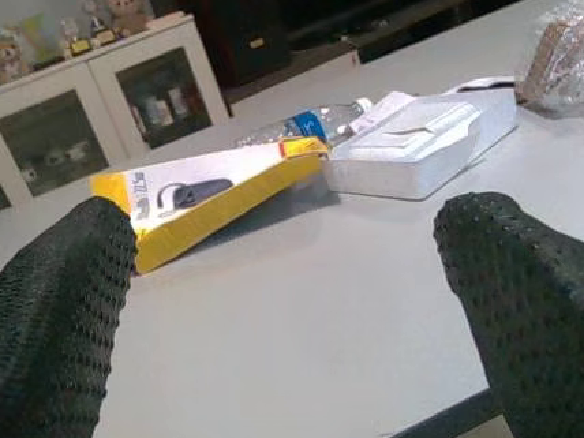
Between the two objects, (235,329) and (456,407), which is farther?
(235,329)

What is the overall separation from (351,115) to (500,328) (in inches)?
19.66

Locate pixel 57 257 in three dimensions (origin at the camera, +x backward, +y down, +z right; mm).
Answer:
(-74, 5, -32)

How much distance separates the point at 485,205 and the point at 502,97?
414 millimetres

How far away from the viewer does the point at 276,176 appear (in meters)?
0.44

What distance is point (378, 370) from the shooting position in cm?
27.1

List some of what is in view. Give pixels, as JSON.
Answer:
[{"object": "white cabinet", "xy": [89, 127]}, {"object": "yellow box", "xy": [201, 202]}]

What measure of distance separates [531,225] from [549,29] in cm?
47.8

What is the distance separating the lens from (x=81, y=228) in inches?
3.26

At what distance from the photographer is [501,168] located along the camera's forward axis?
422mm

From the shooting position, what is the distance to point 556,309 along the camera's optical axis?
7.2cm

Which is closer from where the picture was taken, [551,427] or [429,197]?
[551,427]

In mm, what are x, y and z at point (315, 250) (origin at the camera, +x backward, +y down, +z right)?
(-395, 22, 16)

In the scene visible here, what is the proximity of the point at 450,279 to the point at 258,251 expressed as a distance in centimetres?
32.0

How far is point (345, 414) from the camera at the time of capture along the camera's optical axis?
25.3 centimetres

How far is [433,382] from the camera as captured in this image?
253 millimetres

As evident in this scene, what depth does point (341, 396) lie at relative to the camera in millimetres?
263

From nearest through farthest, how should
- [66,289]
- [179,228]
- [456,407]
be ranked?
[66,289], [456,407], [179,228]
